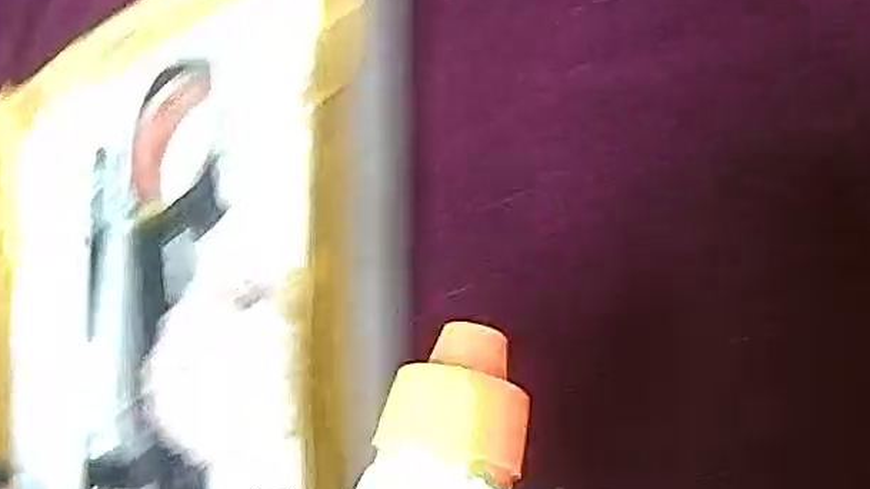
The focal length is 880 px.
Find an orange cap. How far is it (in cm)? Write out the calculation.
Position in the image: (456, 408)
Opposite edges: (396, 376), (528, 415)
Size in the image = √((528 − 396)² + (415 − 376)²) = 138 px
True size ≈ 1.9 cm
Depth = focal length × true size / size in the image = 880 × 1.9 / 138 = 12.1 cm
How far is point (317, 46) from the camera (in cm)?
22.2
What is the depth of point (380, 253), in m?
0.222
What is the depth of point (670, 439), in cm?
19.6
